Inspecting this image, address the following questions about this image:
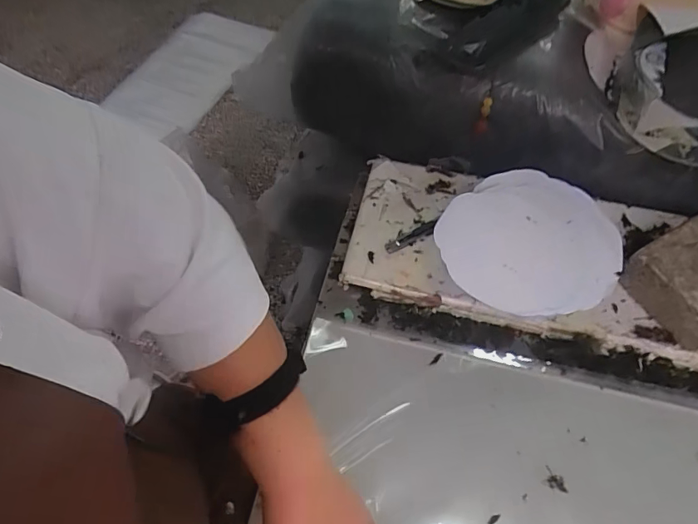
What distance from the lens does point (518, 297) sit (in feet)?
1.36

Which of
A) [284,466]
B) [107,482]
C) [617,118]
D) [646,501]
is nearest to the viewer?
[107,482]

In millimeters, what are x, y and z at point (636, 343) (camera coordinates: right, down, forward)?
(278, 79, 452)

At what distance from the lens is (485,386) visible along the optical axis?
0.43 metres

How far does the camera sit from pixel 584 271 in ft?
1.40

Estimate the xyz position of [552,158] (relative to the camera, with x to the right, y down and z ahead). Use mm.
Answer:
(219, -111, 501)

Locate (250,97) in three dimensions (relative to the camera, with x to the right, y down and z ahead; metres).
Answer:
(-0.164, -0.273, 0.775)

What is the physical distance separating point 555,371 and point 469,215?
169mm

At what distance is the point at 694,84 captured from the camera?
1.700ft

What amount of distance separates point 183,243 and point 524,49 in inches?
16.80

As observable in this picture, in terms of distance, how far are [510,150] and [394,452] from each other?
1.091 feet

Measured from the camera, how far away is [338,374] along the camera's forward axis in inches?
17.14

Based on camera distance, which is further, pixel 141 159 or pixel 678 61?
pixel 678 61

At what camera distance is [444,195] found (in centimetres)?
53.4

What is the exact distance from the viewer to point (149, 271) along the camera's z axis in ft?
0.89

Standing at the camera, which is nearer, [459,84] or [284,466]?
[284,466]

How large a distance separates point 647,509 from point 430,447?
0.18 metres

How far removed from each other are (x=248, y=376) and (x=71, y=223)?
0.498 ft

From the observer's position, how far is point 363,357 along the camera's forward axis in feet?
1.45

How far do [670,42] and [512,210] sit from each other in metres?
0.28

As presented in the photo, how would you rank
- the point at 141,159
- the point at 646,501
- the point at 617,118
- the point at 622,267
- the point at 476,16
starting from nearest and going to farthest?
the point at 141,159, the point at 646,501, the point at 622,267, the point at 617,118, the point at 476,16

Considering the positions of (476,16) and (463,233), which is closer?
(463,233)

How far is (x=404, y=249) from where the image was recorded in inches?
19.56
